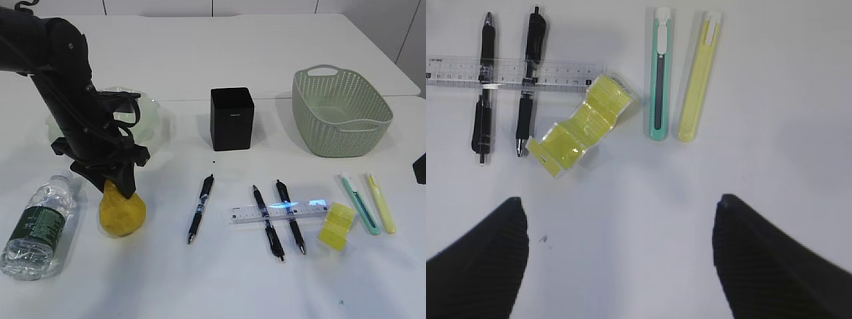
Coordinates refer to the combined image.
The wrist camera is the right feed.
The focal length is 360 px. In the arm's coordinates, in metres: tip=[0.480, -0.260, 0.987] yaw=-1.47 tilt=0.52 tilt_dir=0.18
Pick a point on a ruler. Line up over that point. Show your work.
Ruler: pixel (507, 72)
Spot straight below the gripper: (623, 179)
Offset right in the picture: about -0.109 m
Offset up in the picture: about 0.101 m
Picture right, in the arm's axes = (cos(yaw), sin(yaw)) = (cos(-1.47), sin(-1.47)) = (0.101, -0.995)
Picture up, in the arm's axes = (-sin(yaw), cos(yaw)) = (0.995, 0.101)
Move = offset right * picture right + offset up * picture up = -0.109 * (0.101, -0.995) + 0.101 * (0.995, 0.101) = (0.089, 0.119) m
Target = tip + move = (0.480, -0.260) + (0.089, 0.119) = (0.569, -0.141) m
Length of the move = sqrt(0.089^2 + 0.119^2) = 0.149 m
Lined up already (within 0.02 m)? 0.149 >= 0.02, so no
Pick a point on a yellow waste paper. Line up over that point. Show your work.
Yellow waste paper: pixel (582, 125)
Spot straight below the gripper: (623, 179)
Offset right in the picture: about -0.038 m
Offset up in the picture: about 0.050 m
Picture right, in the arm's axes = (cos(yaw), sin(yaw)) = (cos(-1.47), sin(-1.47)) = (0.101, -0.995)
Picture up, in the arm's axes = (-sin(yaw), cos(yaw)) = (0.995, 0.101)
Move = offset right * picture right + offset up * picture up = -0.038 * (0.101, -0.995) + 0.050 * (0.995, 0.101) = (0.046, 0.043) m
Target = tip + move = (0.480, -0.260) + (0.046, 0.043) = (0.526, -0.217) m
Length of the move = sqrt(0.046^2 + 0.043^2) = 0.063 m
Lined up already (within 0.02 m)? 0.063 >= 0.02, so no
